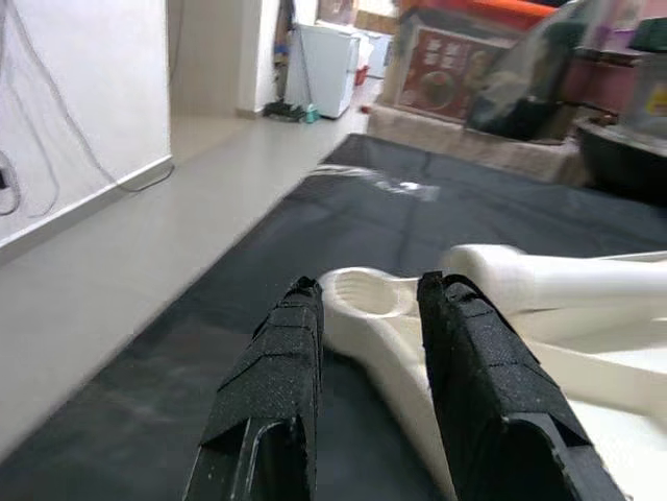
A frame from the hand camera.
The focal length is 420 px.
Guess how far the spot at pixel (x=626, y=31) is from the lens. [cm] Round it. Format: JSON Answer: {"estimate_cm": 105}
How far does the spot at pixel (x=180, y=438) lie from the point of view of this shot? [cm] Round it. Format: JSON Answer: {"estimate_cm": 20}
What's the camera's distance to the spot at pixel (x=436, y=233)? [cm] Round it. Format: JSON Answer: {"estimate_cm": 45}
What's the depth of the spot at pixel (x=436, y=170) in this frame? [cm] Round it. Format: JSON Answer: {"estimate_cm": 66}
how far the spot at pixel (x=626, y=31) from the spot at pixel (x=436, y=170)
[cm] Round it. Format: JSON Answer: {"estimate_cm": 83}
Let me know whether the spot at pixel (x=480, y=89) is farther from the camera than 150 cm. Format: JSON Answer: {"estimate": false}
